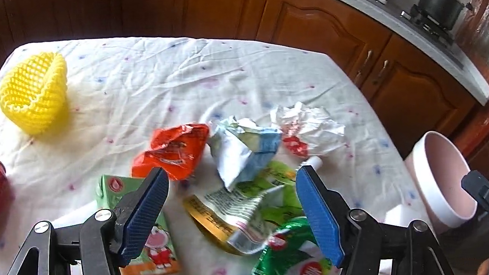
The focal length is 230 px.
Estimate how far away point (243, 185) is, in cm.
21.9
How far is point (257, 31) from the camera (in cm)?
87.7
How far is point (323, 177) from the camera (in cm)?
24.9
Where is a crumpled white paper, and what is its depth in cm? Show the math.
Position in the image: (311, 122)
Opposite edges: (301, 102), (318, 160)
Apparent size = sqrt((318 - 301)**2 + (160 - 102)**2) = 60 px
Real size ~ 6.6 cm
Depth = focal length * real size / apparent size = 230 * 6.6 / 60 = 25.3 cm
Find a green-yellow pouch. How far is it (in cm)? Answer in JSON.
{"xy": [241, 211], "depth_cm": 17.6}
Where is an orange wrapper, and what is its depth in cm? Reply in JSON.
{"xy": [170, 150], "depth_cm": 19.7}
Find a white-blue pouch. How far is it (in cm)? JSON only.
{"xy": [241, 152], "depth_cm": 19.4}
